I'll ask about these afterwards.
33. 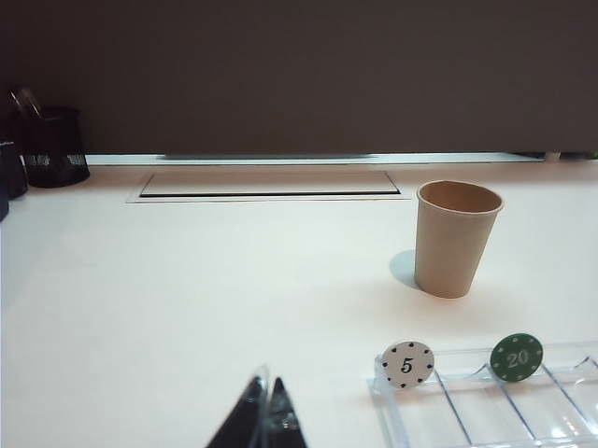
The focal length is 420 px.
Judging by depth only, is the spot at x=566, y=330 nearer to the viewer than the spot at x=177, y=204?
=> Yes.
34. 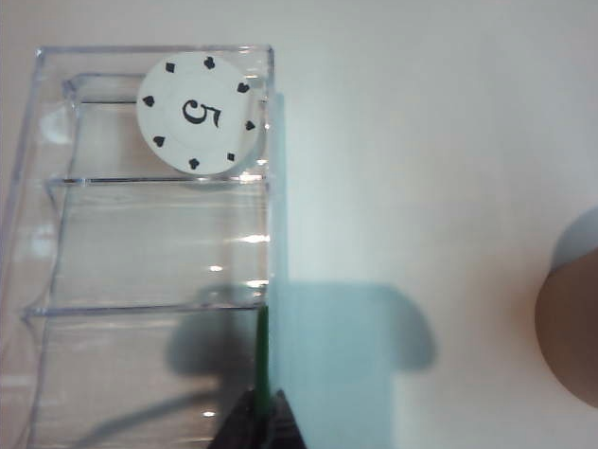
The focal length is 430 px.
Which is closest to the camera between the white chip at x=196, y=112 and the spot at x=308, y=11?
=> The white chip at x=196, y=112.
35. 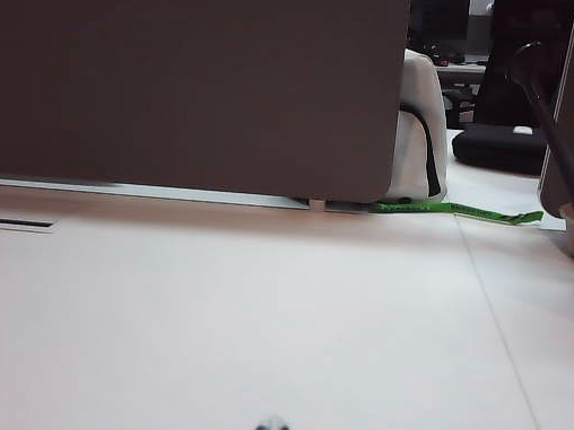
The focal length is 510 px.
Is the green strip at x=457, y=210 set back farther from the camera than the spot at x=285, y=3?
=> Yes.
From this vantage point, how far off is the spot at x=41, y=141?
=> Approx. 76.2 cm.
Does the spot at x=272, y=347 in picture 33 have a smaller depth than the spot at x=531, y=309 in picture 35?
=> Yes.
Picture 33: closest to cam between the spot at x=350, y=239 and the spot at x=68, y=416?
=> The spot at x=68, y=416.
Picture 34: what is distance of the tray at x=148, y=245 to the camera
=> Approx. 14.5 cm.
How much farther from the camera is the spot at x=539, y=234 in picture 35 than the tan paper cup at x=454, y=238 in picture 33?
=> 31.8 cm.
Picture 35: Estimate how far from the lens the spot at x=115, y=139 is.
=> Approx. 74.1 cm.
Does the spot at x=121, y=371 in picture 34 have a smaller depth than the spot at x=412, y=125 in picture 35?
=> Yes.
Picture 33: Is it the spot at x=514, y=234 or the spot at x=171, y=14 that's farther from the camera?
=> The spot at x=171, y=14.
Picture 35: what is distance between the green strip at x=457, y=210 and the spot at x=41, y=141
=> Approx. 60.9 cm.
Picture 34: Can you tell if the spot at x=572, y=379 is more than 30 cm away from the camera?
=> No.
